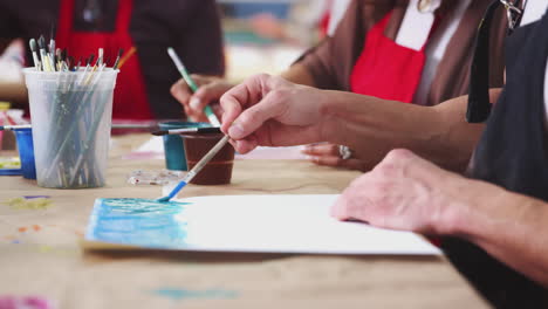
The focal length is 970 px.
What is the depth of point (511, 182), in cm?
95.1
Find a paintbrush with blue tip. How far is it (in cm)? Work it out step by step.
Position in the image: (196, 169)
Opposite edges: (163, 201), (228, 136)
Span in pixels = √((228 − 163)² + (201 − 136)²) = 92 px
Physical span ≈ 10.5 cm
Depth = focal length × physical span / span in pixels = 970 × 10.5 / 92 = 110.7 cm
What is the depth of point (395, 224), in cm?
91.4
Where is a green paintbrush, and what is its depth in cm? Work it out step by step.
Position in the image: (192, 86)
Opposite edges: (169, 48), (218, 125)
Span in pixels = √((218 − 169)² + (125 − 48)²) = 91 px
Physical span ≈ 13.2 cm
Depth = focal length × physical span / span in pixels = 970 × 13.2 / 91 = 140.7 cm
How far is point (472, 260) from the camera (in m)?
1.01
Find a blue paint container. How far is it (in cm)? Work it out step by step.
Position in the image: (177, 144)
Opposite edges: (171, 170), (182, 122)
Span in pixels = √((182 − 171)² + (170 − 122)²) = 49 px
Physical span ≈ 6.2 cm
Depth = focal length × physical span / span in pixels = 970 × 6.2 / 49 = 122.7 cm
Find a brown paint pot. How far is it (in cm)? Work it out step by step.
Position in the image: (214, 165)
Opposite edges: (190, 135), (227, 183)
Span in pixels = √((227 − 190)² + (183 − 135)²) = 61 px
Physical span ≈ 7.2 cm
Depth = focal length × physical span / span in pixels = 970 × 7.2 / 61 = 114.5 cm
